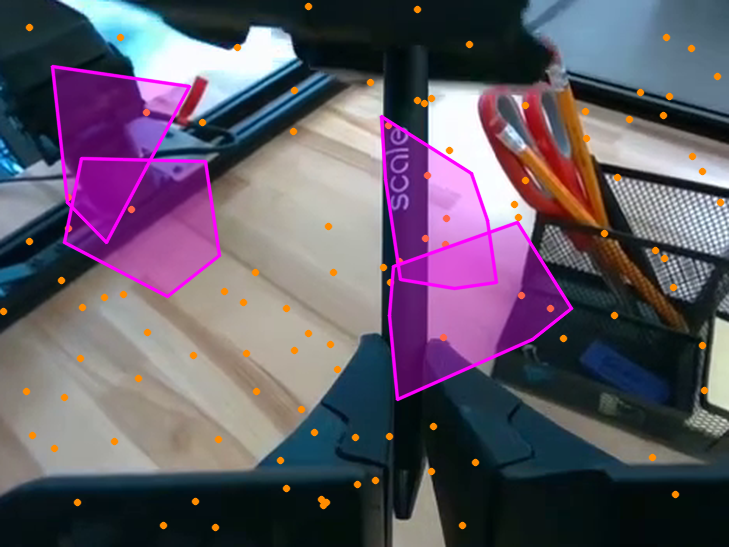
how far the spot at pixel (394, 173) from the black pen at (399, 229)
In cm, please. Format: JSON {"estimate_cm": 1.2}
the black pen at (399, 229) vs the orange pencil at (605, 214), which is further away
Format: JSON {"estimate": "orange pencil"}
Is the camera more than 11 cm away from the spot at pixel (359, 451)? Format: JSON {"estimate": false}
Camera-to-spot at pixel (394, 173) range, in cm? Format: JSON {"estimate_cm": 10.9}
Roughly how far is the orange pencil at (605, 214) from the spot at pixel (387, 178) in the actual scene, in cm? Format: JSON {"estimate_cm": 22.6}
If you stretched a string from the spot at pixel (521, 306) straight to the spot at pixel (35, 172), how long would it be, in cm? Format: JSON {"estimate_cm": 49.5}
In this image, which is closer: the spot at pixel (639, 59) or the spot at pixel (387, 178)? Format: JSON {"estimate": "spot at pixel (387, 178)"}
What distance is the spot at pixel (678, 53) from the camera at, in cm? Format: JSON {"estimate_cm": 226.1}
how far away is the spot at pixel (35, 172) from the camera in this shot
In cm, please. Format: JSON {"estimate_cm": 52.1}
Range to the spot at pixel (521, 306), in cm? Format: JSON {"estimate_cm": 35.0}
